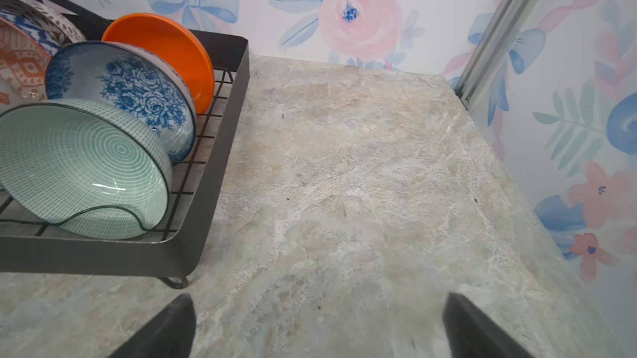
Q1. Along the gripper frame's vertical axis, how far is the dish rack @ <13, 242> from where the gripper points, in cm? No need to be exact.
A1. down by 3

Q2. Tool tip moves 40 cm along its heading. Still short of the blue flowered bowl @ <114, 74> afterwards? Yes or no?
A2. No.

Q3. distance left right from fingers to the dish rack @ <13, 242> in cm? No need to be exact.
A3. left by 19

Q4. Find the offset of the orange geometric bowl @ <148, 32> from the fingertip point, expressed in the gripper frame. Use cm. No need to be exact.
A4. left by 19, up by 8 and forward by 24

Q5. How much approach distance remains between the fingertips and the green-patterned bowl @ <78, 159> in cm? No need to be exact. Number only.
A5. 13

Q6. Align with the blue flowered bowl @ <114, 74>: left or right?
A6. left

